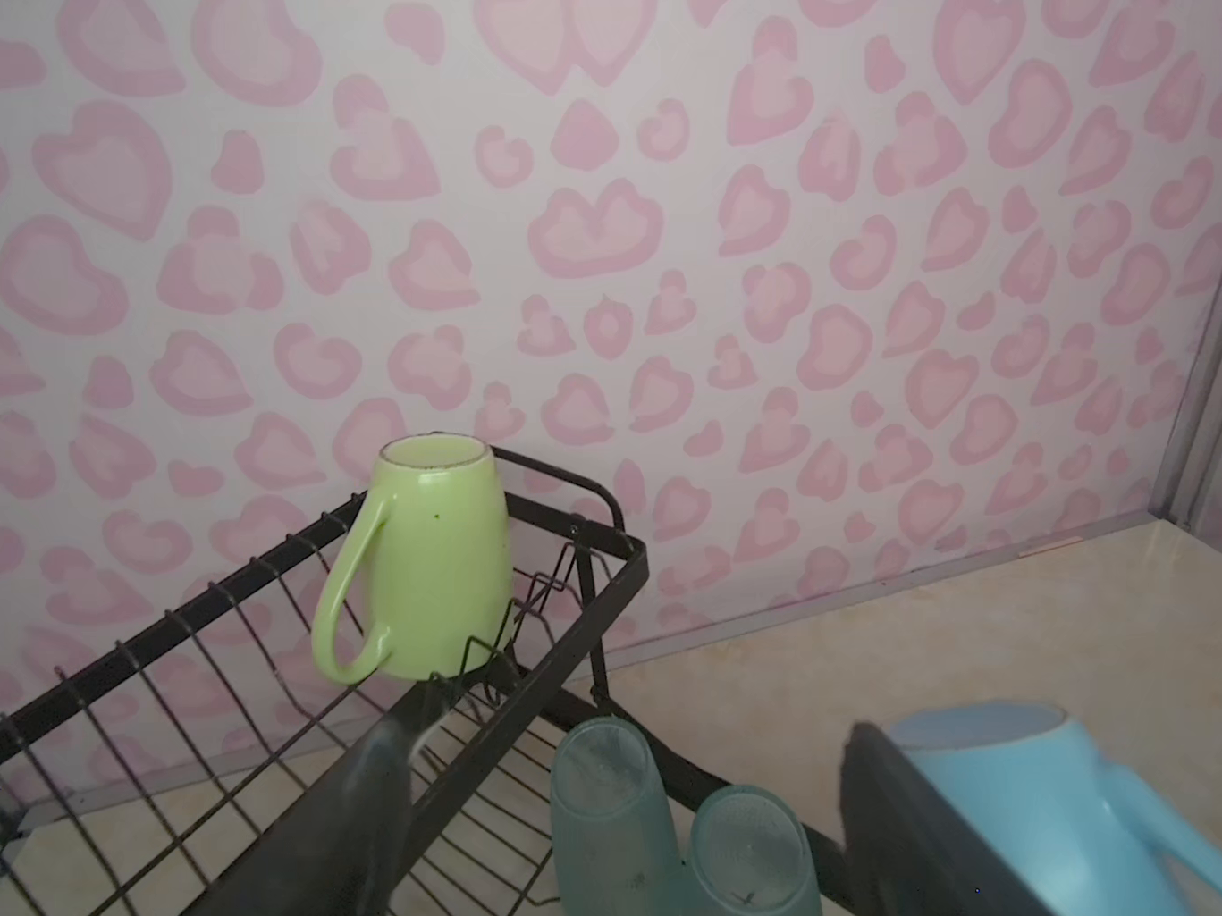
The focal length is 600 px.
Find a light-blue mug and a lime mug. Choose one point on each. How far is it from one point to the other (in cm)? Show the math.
Light-blue mug: pixel (1072, 819), depth ≈ 15.0 cm
Lime mug: pixel (428, 539), depth ≈ 29.3 cm
Gap in the image plane ≈ 21.0 cm
Depth gap = 29.3 − 15.0 = 14.3 cm
Distance = √(gap in the image plane² + depth gap²) = √(21.0² + 14.3²) = 25.4 cm
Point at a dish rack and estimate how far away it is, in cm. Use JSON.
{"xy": [470, 893], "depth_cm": 40.5}
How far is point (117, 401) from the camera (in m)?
0.43
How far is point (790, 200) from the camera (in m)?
0.47
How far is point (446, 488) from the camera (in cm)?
29.6
